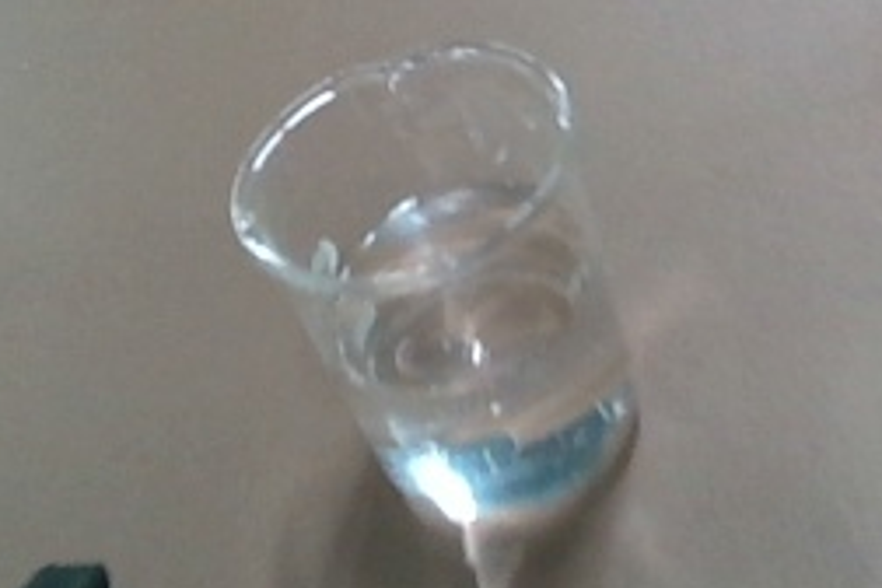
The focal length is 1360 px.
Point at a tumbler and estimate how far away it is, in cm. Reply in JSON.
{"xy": [439, 285], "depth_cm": 18.4}
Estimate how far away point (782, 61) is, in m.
0.276
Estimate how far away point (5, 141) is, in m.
0.308
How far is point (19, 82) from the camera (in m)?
0.326
